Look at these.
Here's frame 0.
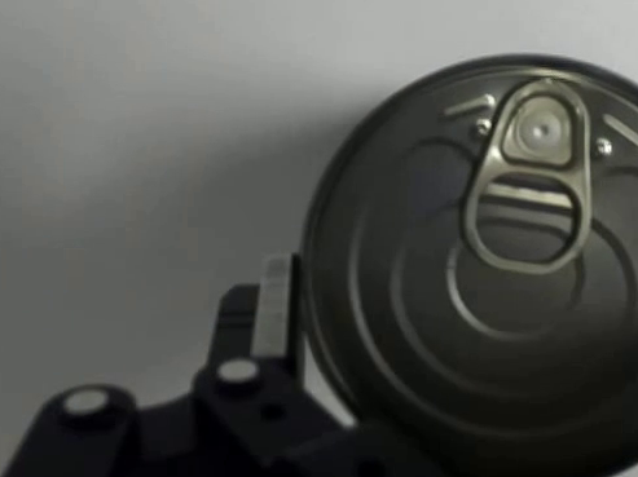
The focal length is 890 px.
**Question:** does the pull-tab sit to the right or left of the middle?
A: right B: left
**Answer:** A

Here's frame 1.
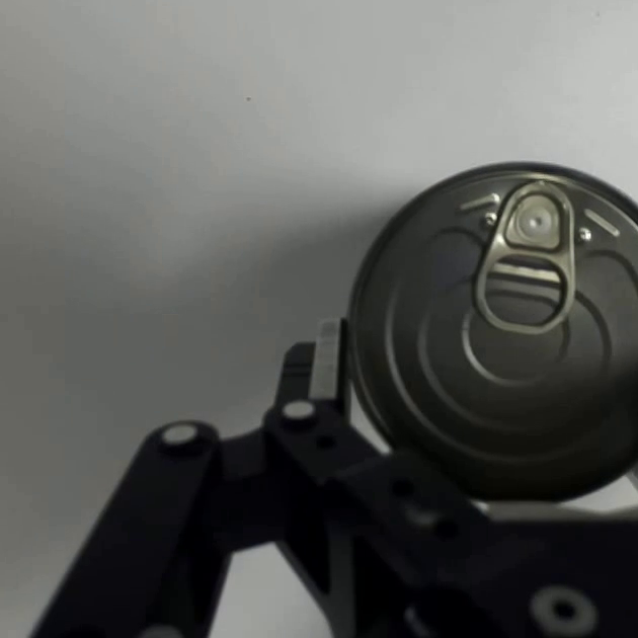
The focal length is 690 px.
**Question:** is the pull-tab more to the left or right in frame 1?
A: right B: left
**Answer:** A

